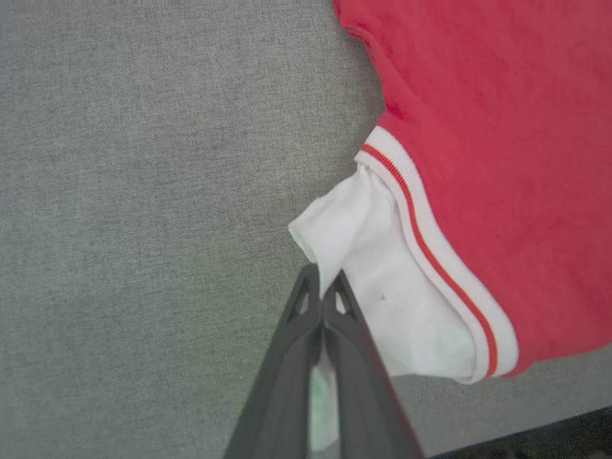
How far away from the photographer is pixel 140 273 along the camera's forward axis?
16.4 cm

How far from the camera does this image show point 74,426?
16.1 centimetres

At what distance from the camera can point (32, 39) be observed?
0.17m

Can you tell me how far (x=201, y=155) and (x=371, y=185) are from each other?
92 millimetres

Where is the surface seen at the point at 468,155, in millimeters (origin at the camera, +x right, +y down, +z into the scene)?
(83, -38, 153)

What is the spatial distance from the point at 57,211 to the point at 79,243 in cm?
2.1

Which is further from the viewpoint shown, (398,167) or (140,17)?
(140,17)

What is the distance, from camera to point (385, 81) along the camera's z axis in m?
0.15

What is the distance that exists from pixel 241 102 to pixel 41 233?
0.12 metres

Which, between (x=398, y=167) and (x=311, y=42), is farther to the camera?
(x=311, y=42)

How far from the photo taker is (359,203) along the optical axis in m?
0.13

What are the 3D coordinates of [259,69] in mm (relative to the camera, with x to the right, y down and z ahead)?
(-26, -89, 173)

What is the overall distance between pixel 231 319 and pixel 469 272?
0.385 feet

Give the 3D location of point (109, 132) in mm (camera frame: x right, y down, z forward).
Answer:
(-105, -52, 171)

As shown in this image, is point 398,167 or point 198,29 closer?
point 398,167

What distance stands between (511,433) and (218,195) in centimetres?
20.3

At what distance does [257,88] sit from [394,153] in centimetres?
8.5

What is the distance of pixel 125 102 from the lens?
0.17 meters

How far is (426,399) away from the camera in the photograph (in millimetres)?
160

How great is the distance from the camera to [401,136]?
0.14 metres

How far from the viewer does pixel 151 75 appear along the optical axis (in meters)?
0.17
